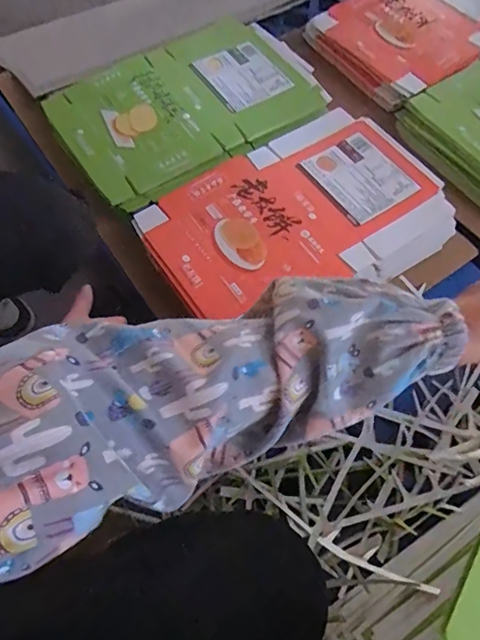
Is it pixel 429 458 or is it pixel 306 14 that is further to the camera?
pixel 306 14

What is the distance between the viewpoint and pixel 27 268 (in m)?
0.66

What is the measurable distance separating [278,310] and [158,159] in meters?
0.58

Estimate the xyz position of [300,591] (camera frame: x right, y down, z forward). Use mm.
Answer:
(54, 244, 417)

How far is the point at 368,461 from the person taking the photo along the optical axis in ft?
2.21

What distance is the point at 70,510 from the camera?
21.0 centimetres

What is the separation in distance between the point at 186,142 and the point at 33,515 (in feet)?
2.37

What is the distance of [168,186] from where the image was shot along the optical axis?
794mm

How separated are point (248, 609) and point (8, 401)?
12.58 inches

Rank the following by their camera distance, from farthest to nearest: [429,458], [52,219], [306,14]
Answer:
[306,14]
[429,458]
[52,219]

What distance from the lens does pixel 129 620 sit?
1.346 ft

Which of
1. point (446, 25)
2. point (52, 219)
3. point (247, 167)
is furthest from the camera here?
point (446, 25)

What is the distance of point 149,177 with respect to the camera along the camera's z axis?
30.70 inches

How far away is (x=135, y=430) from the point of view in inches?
10.48

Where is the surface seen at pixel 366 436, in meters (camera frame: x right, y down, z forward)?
(0.180, 0.166, 0.662)

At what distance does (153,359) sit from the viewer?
270mm

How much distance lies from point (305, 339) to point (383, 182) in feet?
1.93

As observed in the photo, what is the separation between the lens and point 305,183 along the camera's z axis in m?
0.77

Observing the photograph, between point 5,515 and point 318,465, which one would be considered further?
point 318,465

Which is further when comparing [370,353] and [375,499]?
[375,499]

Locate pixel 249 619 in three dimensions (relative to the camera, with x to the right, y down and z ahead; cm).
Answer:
(0.9, 26.5, 41.0)

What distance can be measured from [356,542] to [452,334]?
0.43 metres

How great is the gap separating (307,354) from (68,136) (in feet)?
2.31
